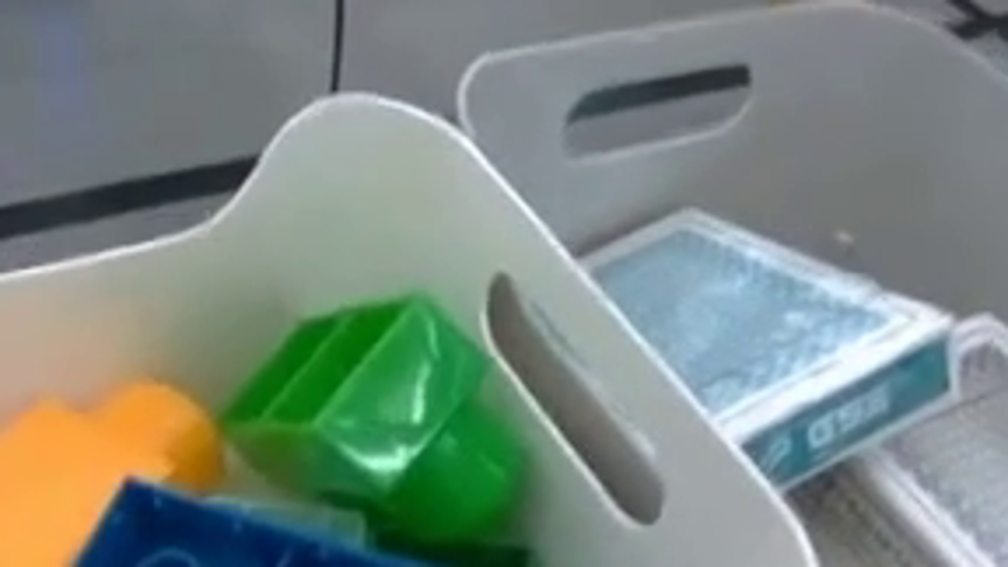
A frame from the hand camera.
<question>To pick up the green block at [362, 425], how wide is it across, in meters? Format: JSON</question>
<answer>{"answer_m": 0.037}</answer>
<question>Say how far the white bin at [890, 159] is from the green block at [362, 425]. I need it in meters. Format: JSON</question>
<answer>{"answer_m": 0.177}</answer>
